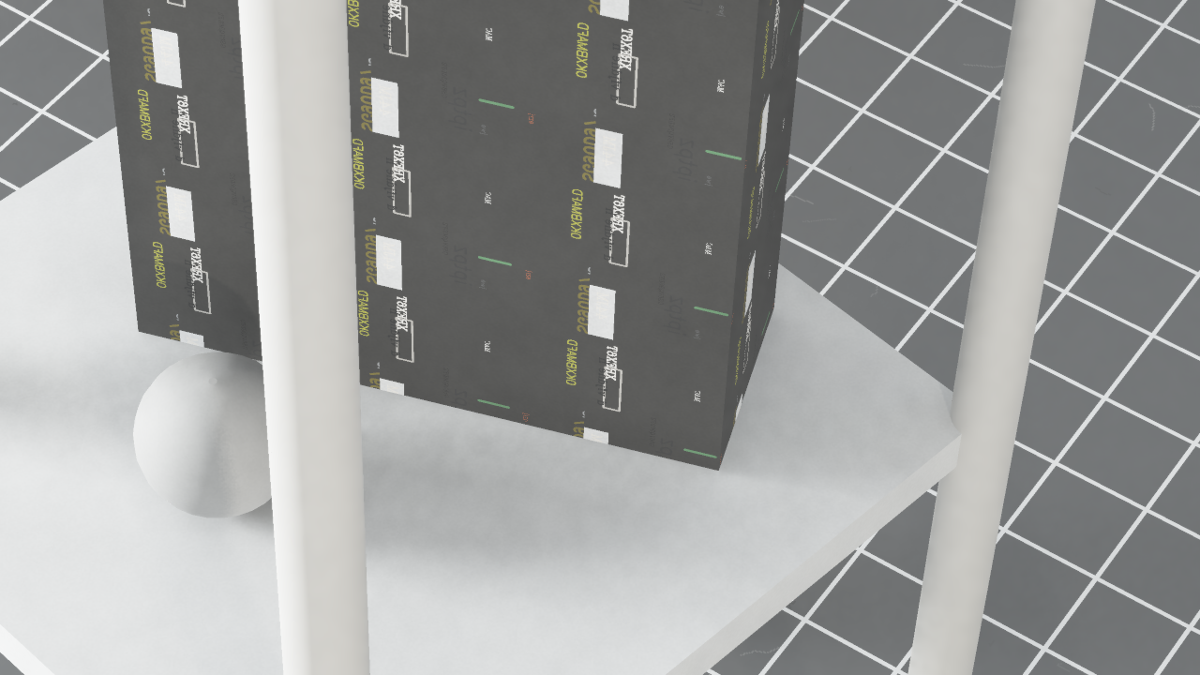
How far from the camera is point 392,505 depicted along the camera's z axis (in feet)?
3.069

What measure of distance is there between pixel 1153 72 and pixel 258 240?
3.014ft

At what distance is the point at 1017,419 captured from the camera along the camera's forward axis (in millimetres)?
956

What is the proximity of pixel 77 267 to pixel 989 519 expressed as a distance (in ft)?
0.854

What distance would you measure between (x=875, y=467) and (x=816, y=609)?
0.389 metres

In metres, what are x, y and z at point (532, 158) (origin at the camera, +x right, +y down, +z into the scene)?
(-0.016, -0.044, 0.876)

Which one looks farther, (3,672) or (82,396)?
(3,672)

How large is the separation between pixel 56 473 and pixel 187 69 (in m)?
0.121

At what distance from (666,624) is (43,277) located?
205 mm

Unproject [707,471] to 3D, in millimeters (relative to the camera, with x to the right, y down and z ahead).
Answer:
(28, 35, 946)

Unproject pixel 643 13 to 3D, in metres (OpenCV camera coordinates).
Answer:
(0.010, -0.075, 0.828)

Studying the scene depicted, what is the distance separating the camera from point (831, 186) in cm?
147.3

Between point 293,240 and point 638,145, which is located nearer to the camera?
point 293,240

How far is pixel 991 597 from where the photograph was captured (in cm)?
133.7

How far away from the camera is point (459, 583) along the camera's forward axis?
0.920m

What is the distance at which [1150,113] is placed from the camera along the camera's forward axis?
1.505 metres

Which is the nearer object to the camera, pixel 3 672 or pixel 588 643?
pixel 588 643

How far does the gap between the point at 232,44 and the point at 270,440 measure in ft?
0.651

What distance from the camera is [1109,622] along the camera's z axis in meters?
1.331

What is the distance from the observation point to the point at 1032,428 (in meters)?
1.391

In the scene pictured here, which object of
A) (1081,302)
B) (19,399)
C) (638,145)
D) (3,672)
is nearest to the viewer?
(638,145)

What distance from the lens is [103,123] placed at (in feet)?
4.870

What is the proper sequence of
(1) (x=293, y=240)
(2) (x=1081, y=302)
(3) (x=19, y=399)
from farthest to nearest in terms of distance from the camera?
(2) (x=1081, y=302) > (3) (x=19, y=399) > (1) (x=293, y=240)
